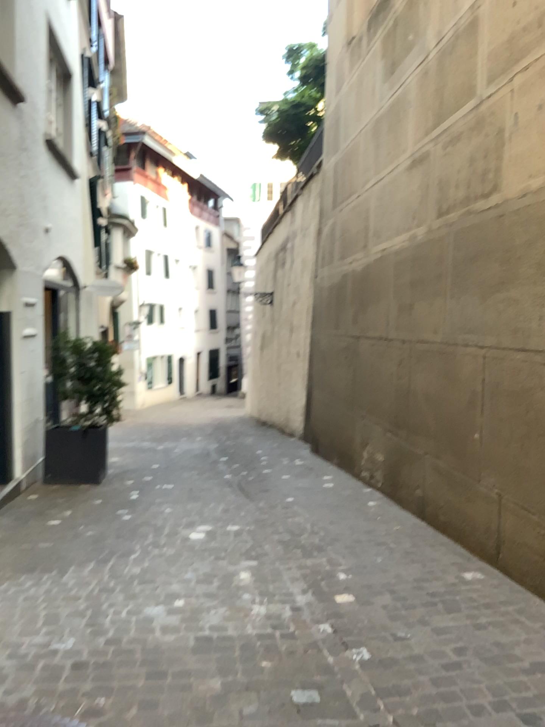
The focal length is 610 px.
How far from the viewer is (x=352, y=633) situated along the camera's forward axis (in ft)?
9.57

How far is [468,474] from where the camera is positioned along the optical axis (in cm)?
423

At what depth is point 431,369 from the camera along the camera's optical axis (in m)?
4.93

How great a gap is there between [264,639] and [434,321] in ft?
9.56

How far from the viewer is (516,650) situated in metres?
2.70

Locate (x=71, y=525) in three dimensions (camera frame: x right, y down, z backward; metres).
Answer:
(-1.51, 1.28, -4.57)

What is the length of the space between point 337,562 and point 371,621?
2.89 feet

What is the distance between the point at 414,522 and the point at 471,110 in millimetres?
3130

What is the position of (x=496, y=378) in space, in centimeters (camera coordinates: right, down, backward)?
(141, 14, -381)

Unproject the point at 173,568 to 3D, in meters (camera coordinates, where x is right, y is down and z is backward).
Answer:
(-0.60, 1.31, -3.74)

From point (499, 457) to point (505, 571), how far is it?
67cm

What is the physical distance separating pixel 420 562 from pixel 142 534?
6.46 feet

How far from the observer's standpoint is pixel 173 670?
2.54 meters

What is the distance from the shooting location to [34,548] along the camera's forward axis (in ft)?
13.2

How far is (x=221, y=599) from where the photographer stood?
10.8 ft

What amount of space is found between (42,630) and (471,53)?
4.51 m

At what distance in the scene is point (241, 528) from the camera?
15.3 ft

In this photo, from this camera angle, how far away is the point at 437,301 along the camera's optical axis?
4.82 meters
